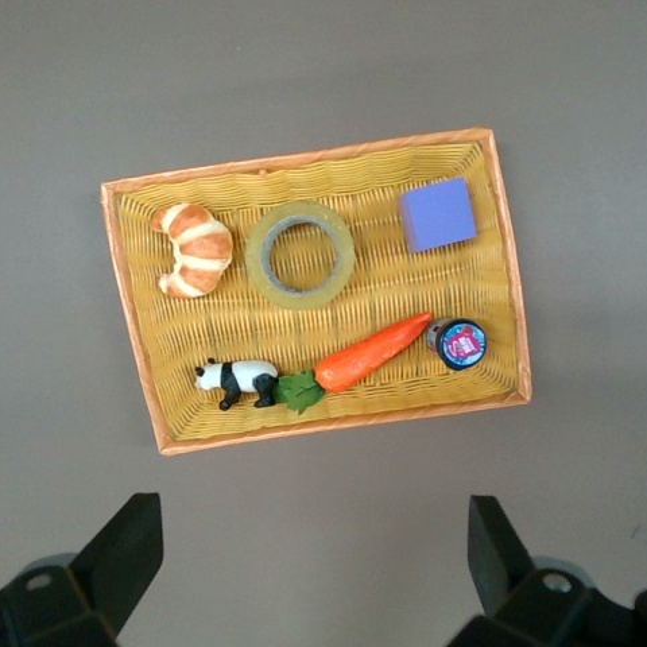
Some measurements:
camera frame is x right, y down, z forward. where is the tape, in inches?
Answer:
(-2.2, -4.6, 20.8)
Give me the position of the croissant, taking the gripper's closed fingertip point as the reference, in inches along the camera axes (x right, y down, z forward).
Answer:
(-5.5, -5.9, 14.4)
